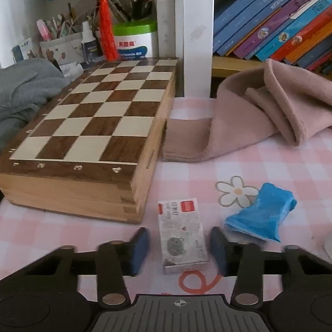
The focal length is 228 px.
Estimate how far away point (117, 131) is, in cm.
18.2
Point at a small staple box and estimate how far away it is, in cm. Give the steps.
Pixel: (183, 235)
Edges: (159, 236), (203, 232)
Apparent span = sqrt((203 - 159)^2 + (236 - 232)^2) = 44 px
Actual span: about 3.1 cm
Depth = focal length * actual span / apparent span = 228 * 3.1 / 44 = 16.1 cm
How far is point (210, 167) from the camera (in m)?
0.220
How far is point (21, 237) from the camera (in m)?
0.162
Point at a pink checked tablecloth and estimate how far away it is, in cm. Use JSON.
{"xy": [317, 166], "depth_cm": 22.4}
